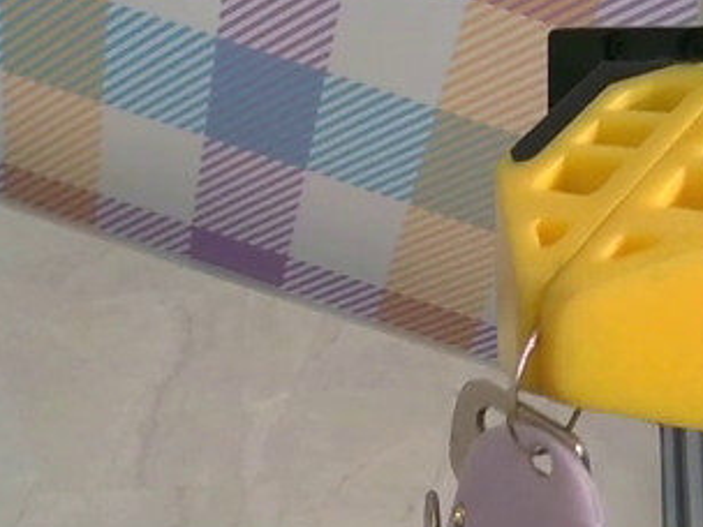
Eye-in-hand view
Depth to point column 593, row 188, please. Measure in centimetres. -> 12.9
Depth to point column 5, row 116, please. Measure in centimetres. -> 79.6
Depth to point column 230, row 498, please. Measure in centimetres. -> 56.5
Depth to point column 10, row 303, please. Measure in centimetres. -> 66.4
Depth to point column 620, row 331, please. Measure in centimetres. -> 10.7
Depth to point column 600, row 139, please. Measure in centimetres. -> 13.7
